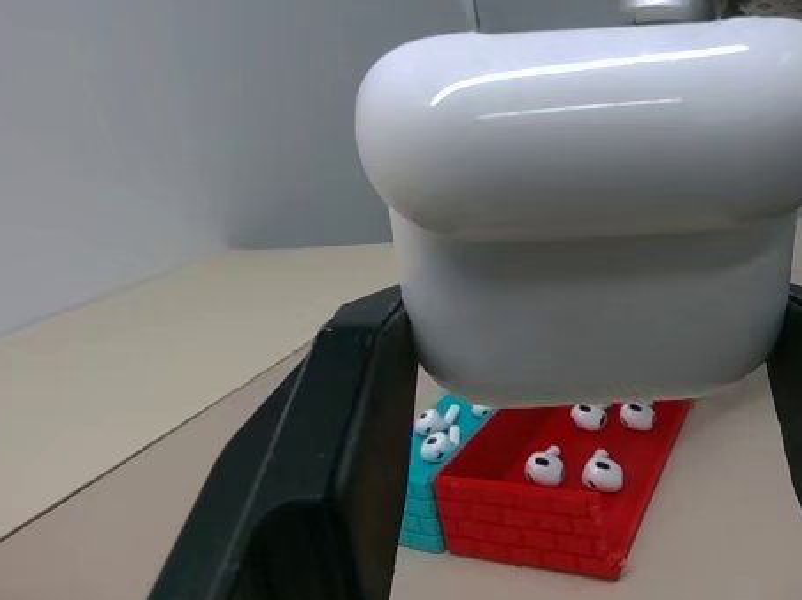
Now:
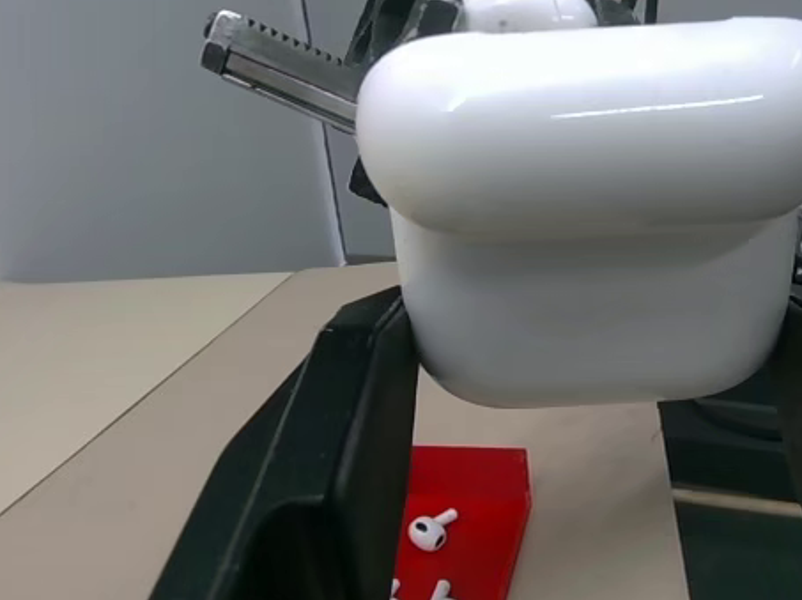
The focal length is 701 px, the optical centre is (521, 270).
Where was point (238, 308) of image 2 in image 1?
hidden
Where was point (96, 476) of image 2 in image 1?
hidden
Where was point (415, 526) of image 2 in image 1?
[577, 404]
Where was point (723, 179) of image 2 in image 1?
moved
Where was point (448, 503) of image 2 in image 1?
hidden
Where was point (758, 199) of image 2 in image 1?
on the gripper
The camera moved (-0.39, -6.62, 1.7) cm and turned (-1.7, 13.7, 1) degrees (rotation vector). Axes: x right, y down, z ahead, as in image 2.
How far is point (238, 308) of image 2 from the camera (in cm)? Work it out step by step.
In image 1: hidden, so can't triangulate
Estimated depth ≈ 68.8 cm
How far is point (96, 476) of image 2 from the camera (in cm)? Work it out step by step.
In image 1: hidden, so can't triangulate
Estimated depth ≈ 41.9 cm
